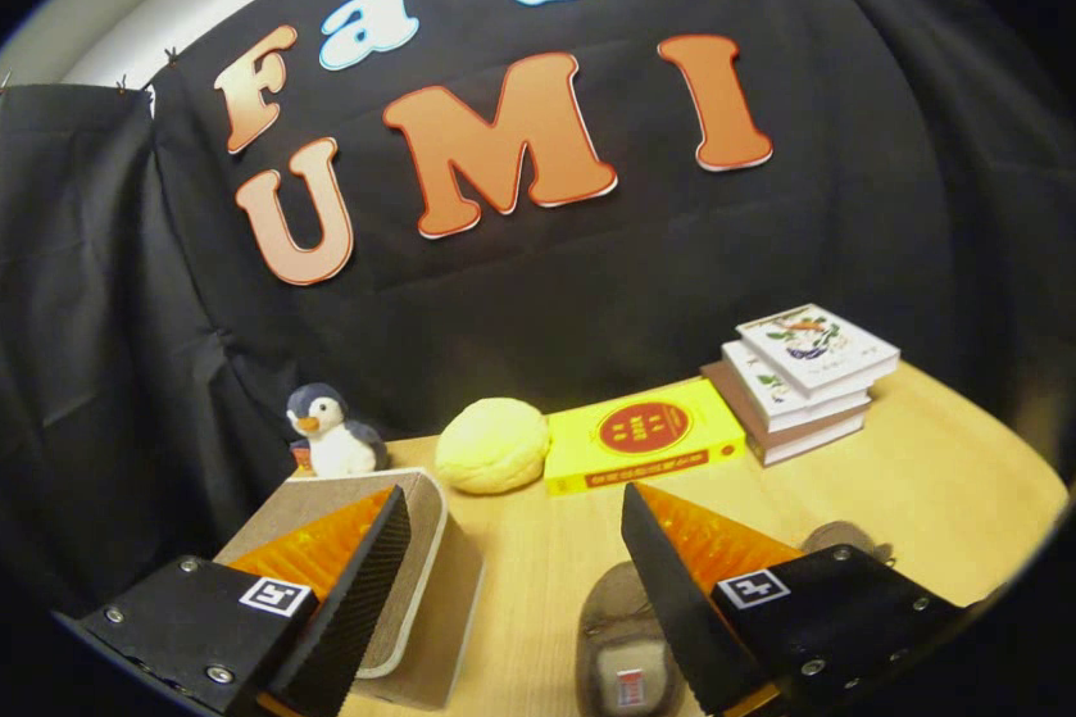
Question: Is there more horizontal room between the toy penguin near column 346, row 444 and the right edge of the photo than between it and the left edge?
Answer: yes

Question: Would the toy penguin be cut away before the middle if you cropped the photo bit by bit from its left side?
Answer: yes

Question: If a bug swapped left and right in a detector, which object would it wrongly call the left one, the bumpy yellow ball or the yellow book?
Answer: the yellow book

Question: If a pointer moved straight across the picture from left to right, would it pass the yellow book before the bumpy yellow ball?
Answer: no

